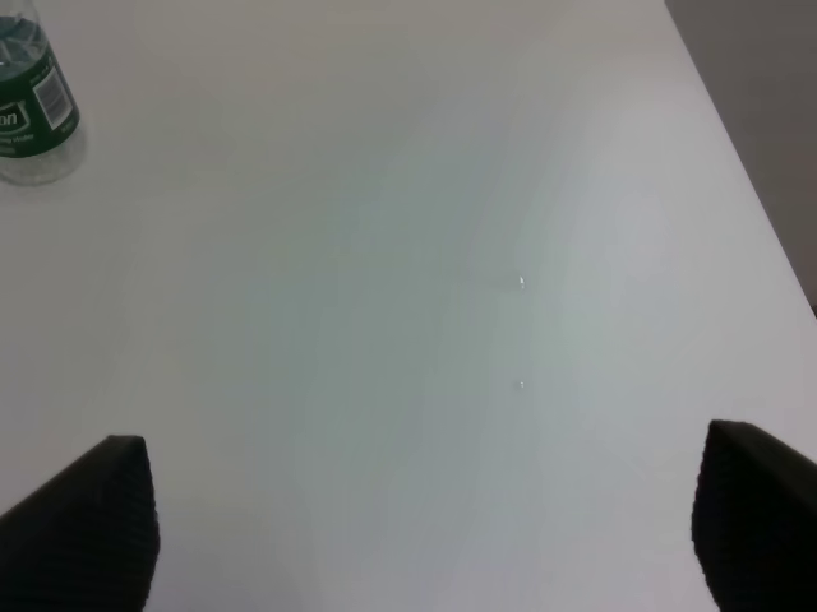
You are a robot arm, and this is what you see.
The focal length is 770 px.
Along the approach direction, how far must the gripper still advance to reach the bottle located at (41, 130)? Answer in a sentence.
It's 34.2 centimetres.
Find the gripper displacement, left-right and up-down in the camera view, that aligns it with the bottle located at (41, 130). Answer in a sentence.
You'd go 20.7 centimetres left and 0.1 centimetres up.
